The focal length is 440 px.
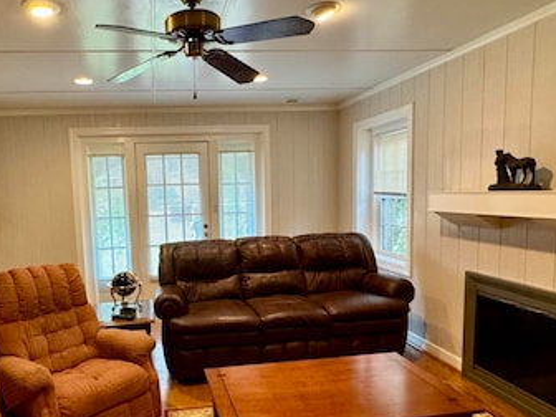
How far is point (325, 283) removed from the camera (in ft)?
13.2

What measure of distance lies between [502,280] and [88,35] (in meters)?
3.09

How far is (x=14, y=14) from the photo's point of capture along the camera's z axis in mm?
2200

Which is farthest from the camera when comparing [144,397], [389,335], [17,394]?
[389,335]

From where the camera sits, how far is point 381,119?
15.2ft

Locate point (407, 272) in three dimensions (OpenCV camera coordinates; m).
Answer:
(1.16, 0.61, 4.33)

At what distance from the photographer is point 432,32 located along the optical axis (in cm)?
315

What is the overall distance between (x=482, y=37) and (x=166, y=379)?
330 centimetres

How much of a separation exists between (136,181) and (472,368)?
12.3ft

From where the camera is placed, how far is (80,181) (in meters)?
4.73

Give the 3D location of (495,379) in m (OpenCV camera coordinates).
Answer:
(1.43, 1.18, 3.21)

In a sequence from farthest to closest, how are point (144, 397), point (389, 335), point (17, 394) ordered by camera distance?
point (389, 335) → point (144, 397) → point (17, 394)

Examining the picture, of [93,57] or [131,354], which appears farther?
[93,57]

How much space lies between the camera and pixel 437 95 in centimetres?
382

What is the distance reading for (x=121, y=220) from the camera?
5.00m

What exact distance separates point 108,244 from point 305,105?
2865 mm

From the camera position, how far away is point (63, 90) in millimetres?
3872

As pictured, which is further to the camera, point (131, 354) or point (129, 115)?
point (129, 115)

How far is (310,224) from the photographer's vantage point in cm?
556

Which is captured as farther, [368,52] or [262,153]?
[262,153]

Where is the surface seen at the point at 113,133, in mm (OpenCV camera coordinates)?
(-1895, -850, 4785)

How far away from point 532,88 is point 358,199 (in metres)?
2.35

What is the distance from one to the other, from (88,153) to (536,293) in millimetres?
4331
